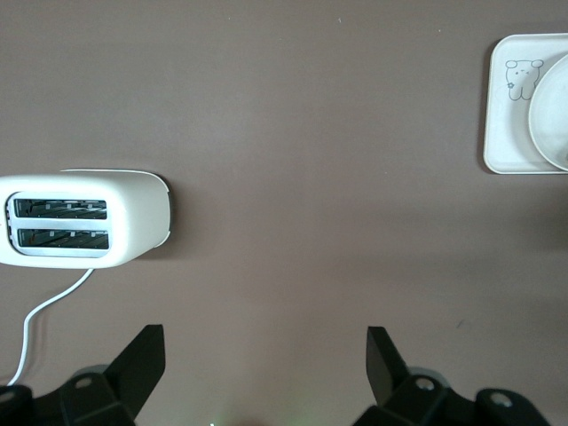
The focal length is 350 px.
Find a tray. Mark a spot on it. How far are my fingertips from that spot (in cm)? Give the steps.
Where the fingertips would meet: at (265, 346), depth: about 16.4 cm
Tray: at (509, 150), depth: about 57.8 cm
Ahead = object depth - fingertip depth = 57.8 - 16.4 = 41.4 cm
Right of the fingertips: about 38.9 cm
Down from the fingertips: about -17.5 cm
Straight-line distance = sqrt(ahead^2 + right^2 + down^2) = sqrt(41.4^2 + 38.9^2 + (-17.5)^2) = 59.4 cm
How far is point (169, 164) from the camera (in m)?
0.605
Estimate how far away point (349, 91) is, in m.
0.577
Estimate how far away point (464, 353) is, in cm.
64.1
